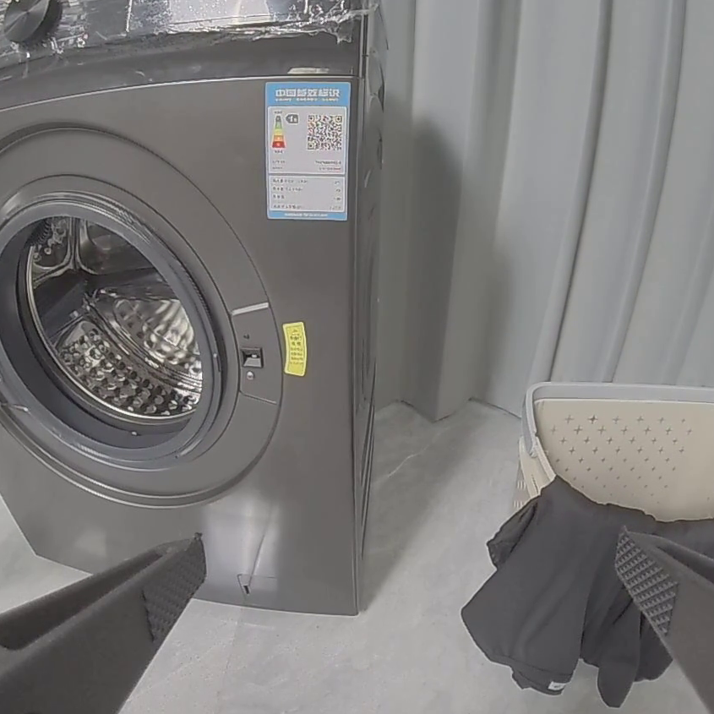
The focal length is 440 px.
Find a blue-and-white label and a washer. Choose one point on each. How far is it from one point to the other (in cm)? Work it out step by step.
Blue-and-white label: at (309, 113), depth ~ 32.4 cm
Washer: at (134, 149), depth ~ 33.8 cm
Offset across the image ~ 16.5 cm
Depth offset = 33.8 - 32.4 = 1.4 cm
Distance = sqrt(offset across the image**2 + depth offset**2) = sqrt(16.5**2 + 1.4**2) = 16.6 cm
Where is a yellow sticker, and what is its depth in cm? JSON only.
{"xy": [292, 329], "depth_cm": 40.0}
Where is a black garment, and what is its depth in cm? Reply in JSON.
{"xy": [557, 604], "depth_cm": 39.9}
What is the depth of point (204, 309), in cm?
40.0
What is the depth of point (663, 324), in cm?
104.0
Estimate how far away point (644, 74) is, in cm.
79.4
